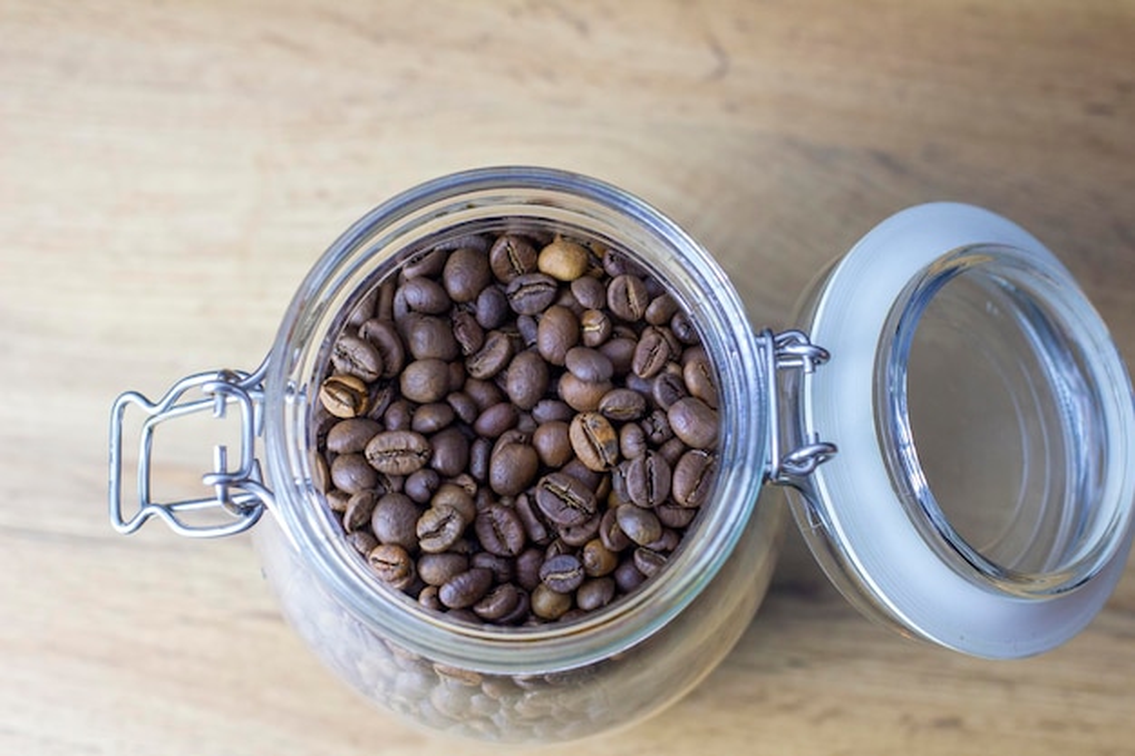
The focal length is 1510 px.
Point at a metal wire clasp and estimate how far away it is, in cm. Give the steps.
Pixel: (222, 479)
Opposite edges: (167, 524), (232, 370)
Size in the image = √((232 - 167)² + (524 - 370)²) = 167 px
Actual size ≈ 3.4 cm
Distance from the camera = focal length × actual size / size in the image = 1510 × 3.4 / 167 = 30.7 cm
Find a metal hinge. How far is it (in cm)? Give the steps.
Pixel: (785, 430)
Opposite edges: (789, 330), (795, 481)
Size in the image = √((795 - 789)² + (481 - 330)²) = 151 px
Actual size ≈ 3.0 cm
Distance from the camera = focal length × actual size / size in the image = 1510 × 3.0 / 151 = 30.0 cm
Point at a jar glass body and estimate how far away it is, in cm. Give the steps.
Pixel: (561, 653)
Opposite edges: (474, 174), (550, 740)
Size in the image = √((550 - 474)² + (740 - 174)²) = 571 px
Actual size ≈ 11.6 cm
Distance from the camera = focal length × actual size / size in the image = 1510 × 11.6 / 571 = 30.7 cm
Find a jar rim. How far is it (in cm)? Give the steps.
Pixel: (385, 258)
Opposite edges: (450, 174), (584, 664)
Size in the image = √((584 - 450)² + (664 - 174)²) = 508 px
Actual size ≈ 10.1 cm
Distance from the camera = focal length × actual size / size in the image = 1510 × 10.1 / 508 = 30.0 cm
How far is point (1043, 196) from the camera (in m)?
0.38
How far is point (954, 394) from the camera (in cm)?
35.0
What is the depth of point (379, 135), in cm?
38.4
